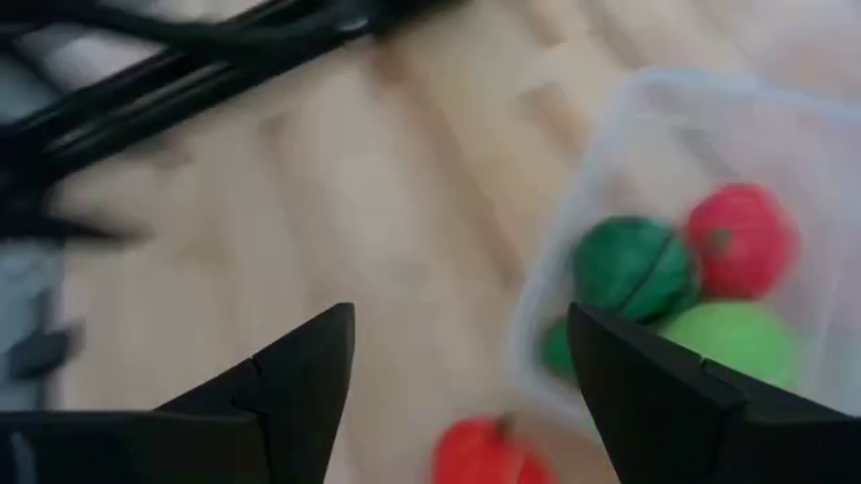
Is the gripper going to be short of the dark-green striped ball even after moving 4 cm in the direction it points? Yes or no? Yes.
Do I correct left or right to get aligned with the red toy? Tell me briefly. Pretty sure it's right.
If I wanted my jaws lined up with the dark-green striped ball, how far would I slide sideways? Answer in centimeters. Tell me briefly. Just about 8.6 cm right.
how far in front of the tool tip is the red toy, along the approach
Answer in centimeters. Tell me briefly. The red toy is 10.4 cm ahead.
